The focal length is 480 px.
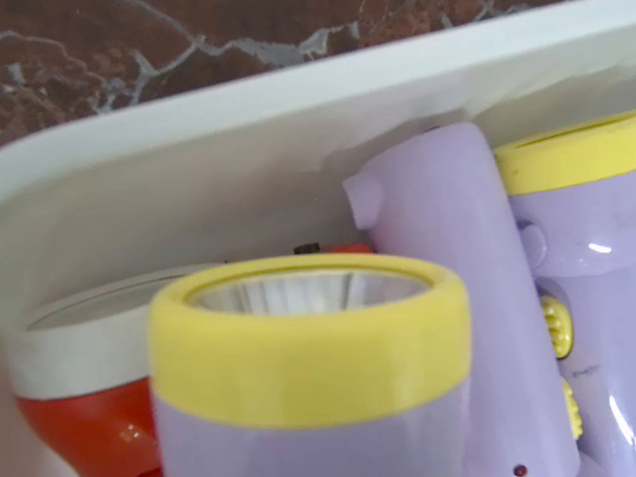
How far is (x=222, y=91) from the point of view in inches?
2.85

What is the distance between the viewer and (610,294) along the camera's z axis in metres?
0.121

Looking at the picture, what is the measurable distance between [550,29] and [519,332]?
6.2cm

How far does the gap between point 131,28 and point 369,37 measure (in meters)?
0.065

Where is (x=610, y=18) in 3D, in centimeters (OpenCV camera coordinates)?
(5.2, -3.6, 8.8)

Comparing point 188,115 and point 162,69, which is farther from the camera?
point 162,69

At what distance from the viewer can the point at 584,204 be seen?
0.115 metres

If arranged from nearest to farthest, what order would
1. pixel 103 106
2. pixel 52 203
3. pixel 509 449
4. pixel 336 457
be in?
pixel 336 457 → pixel 52 203 → pixel 509 449 → pixel 103 106

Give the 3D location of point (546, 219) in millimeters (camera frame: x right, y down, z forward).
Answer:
(57, -4, 120)

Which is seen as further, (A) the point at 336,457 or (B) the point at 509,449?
(B) the point at 509,449

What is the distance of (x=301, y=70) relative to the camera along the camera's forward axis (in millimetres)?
75

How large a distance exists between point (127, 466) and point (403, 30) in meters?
0.130

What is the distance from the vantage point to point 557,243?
0.120m

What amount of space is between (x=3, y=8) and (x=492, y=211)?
127 mm

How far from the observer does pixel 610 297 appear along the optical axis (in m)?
0.121

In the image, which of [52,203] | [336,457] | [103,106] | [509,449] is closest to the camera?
[336,457]

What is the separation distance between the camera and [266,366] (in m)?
0.053

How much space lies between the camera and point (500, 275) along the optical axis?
0.375ft

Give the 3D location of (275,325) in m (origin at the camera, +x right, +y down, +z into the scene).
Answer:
(-0.005, 0.009, 0.053)

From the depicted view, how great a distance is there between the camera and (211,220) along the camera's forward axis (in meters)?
0.126

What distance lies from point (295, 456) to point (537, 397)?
0.266ft

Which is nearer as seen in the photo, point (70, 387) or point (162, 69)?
point (70, 387)

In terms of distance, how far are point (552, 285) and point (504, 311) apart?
22 millimetres
